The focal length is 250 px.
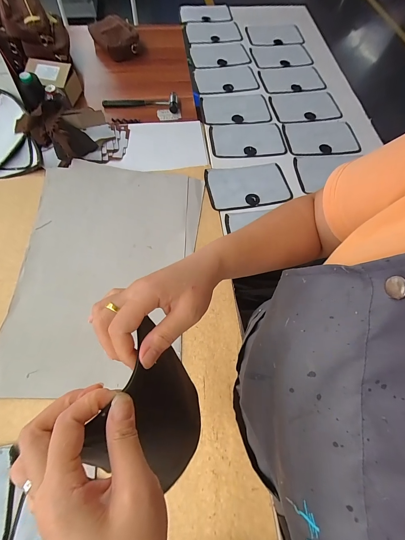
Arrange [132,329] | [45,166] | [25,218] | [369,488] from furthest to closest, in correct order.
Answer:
[45,166] → [25,218] → [132,329] → [369,488]

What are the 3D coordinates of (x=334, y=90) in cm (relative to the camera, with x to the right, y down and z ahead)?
(44.6, -60.6, 84.2)

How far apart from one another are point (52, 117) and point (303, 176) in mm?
706

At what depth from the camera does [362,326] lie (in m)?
0.17

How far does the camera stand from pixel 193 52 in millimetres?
955

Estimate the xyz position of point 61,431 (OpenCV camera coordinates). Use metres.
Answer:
(-0.083, 0.095, 0.148)

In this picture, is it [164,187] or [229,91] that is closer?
[164,187]

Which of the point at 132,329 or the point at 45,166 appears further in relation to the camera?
the point at 45,166

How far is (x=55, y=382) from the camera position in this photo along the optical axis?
0.47 m

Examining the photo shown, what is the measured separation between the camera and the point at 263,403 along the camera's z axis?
26.1 centimetres

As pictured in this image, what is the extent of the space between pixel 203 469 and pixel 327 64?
1244 millimetres

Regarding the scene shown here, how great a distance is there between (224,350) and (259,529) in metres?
0.27

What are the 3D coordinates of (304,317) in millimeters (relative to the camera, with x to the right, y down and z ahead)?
(84, 39, 205)

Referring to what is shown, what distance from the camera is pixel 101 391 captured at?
0.17 metres

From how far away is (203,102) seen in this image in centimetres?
80.4

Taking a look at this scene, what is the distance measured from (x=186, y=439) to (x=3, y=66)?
918mm

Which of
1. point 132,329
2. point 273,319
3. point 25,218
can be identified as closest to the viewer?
point 132,329

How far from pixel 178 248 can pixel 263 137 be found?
44.9cm

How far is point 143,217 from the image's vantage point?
626 mm

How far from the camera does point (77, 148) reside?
65.8cm

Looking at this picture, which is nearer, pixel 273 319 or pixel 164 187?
pixel 273 319

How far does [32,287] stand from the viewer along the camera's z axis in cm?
54.6

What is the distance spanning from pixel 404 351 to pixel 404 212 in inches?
3.99
